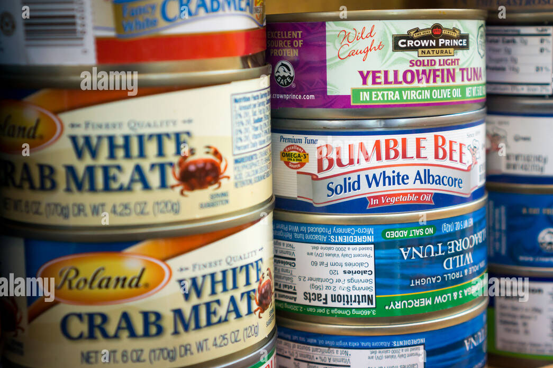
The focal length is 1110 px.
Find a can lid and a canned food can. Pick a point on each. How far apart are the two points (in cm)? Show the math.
Can lid: pixel (383, 14), depth ≈ 42.4 cm
Canned food can: pixel (376, 63), depth ≈ 42.6 cm
Difference in the image plane ≈ 1.9 cm
Depth difference = 42.6 − 42.4 = 0.2 cm
Distance = √(difference in the image plane² + depth difference²) = √(1.9² + 0.2²) = 1.9 cm
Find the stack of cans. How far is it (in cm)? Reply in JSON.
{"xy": [380, 192], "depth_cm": 43.0}
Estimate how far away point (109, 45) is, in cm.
37.0
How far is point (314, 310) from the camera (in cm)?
44.0
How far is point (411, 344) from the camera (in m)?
0.442
